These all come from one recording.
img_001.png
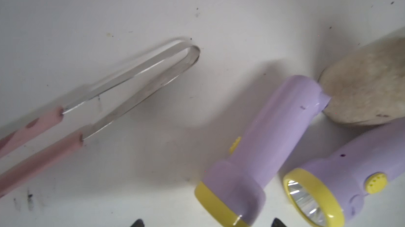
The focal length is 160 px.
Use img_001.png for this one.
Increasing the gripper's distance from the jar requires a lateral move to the left.
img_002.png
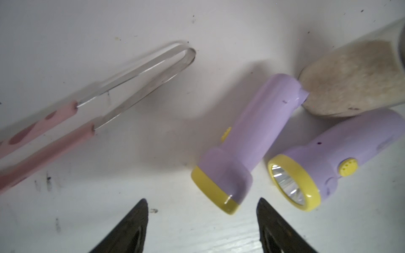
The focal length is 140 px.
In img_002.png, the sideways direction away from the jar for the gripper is left.
